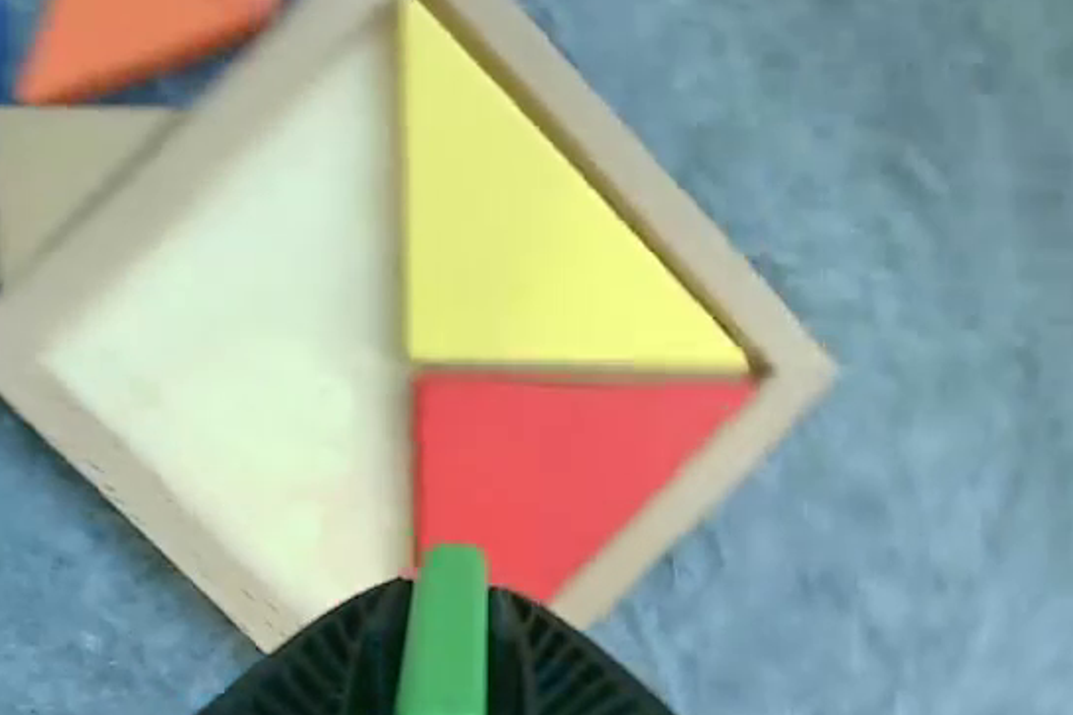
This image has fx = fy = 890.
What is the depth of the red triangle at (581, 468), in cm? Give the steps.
Real size ≈ 3.8 cm
Endpoints: (580, 568), (583, 377)
Apparent size = √((583 - 580)² + (568 - 377)²) = 191 px
Depth = focal length × real size / apparent size = 890 × 3.8 / 191 = 17.7 cm
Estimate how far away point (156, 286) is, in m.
0.165
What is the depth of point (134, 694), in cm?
17.4
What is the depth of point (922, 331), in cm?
18.9
